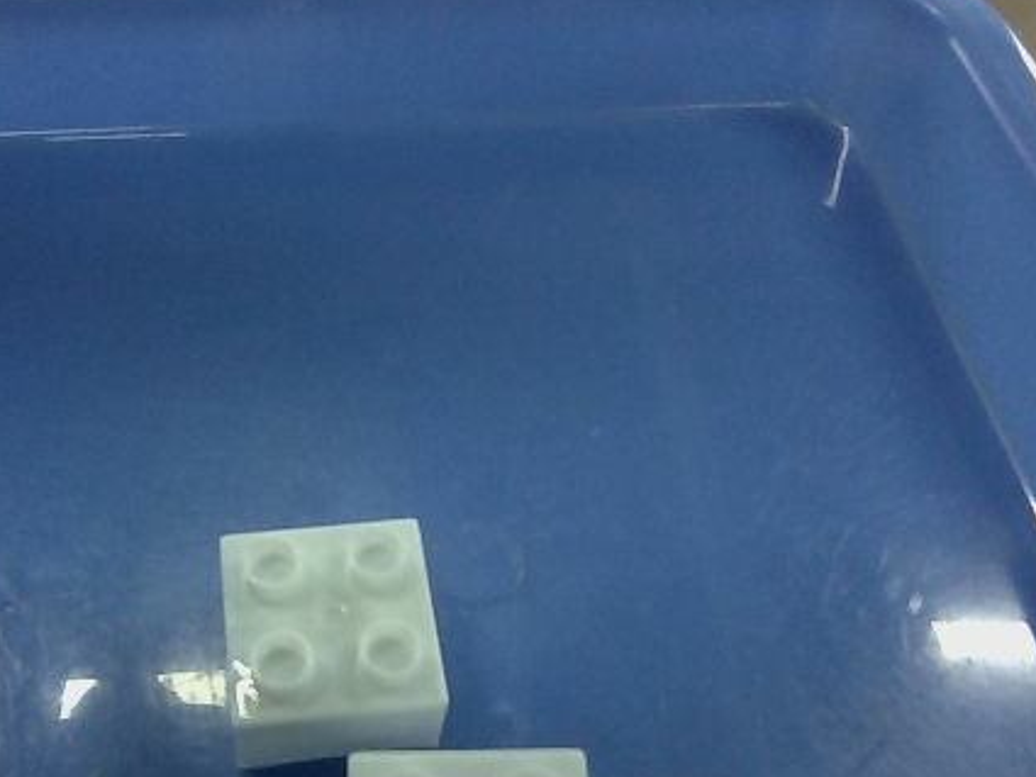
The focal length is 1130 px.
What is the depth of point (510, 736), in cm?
18.5
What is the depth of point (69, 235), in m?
0.238
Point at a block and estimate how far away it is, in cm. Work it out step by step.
Position in the image: (327, 610)
Opposite edges: (318, 530), (343, 752)
Size in the image = sqrt((343 - 318)^2 + (752 - 530)^2) = 223 px
Actual size: about 3.5 cm
Distance = focal length * actual size / size in the image = 1130 * 3.5 / 223 = 17.7 cm
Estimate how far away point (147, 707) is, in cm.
18.5
